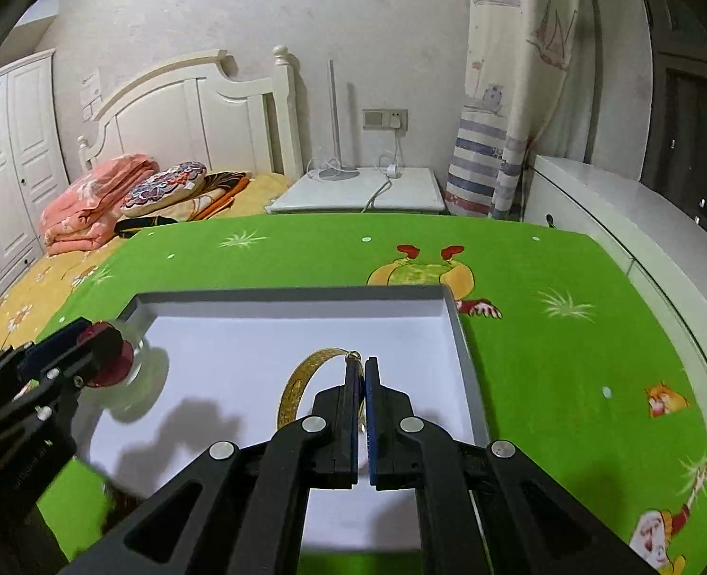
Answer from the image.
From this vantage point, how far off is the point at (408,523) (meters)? 0.110 m
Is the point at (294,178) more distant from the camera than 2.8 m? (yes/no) no
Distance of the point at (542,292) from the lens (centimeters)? 24.4 cm
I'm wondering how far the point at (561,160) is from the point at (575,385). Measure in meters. 0.588 m
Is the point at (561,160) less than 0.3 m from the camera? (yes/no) no
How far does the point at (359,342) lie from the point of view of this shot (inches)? 8.3 in
